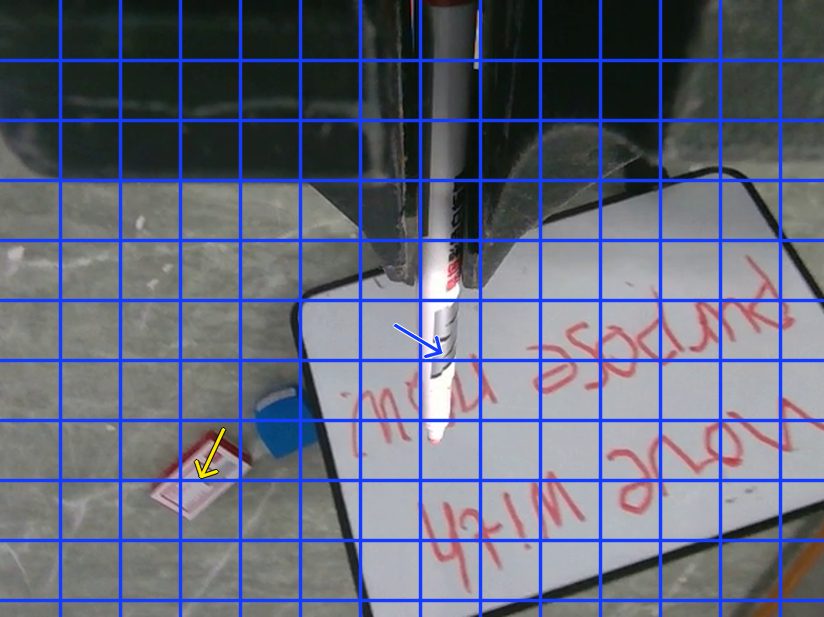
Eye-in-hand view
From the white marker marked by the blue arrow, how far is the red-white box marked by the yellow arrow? 34.7 cm.
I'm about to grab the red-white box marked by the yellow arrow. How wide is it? 3.9 cm.
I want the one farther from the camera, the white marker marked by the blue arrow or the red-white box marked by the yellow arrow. The red-white box.
